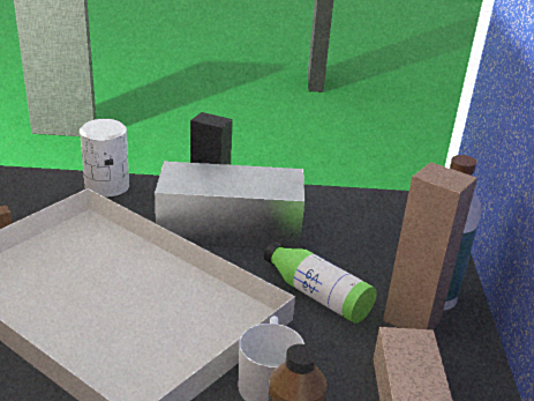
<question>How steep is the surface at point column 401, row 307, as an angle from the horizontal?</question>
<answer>approx. 90 deg</answer>
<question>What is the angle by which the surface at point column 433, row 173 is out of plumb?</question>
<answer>approx. 90 deg</answer>
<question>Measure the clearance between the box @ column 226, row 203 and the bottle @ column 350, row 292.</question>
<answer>approx. 32 mm</answer>
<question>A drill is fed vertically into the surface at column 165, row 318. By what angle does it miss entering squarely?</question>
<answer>approx. 0 deg</answer>
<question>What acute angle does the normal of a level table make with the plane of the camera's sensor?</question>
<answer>approx. 30 deg</answer>
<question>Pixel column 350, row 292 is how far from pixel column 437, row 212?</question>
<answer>approx. 158 mm</answer>
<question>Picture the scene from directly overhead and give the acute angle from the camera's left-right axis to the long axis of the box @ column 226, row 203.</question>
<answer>approx. 1 deg</answer>
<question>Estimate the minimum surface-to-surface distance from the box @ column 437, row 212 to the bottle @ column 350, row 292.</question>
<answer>approx. 18 mm</answer>
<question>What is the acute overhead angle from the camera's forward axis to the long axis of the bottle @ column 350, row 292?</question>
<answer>approx. 49 deg</answer>
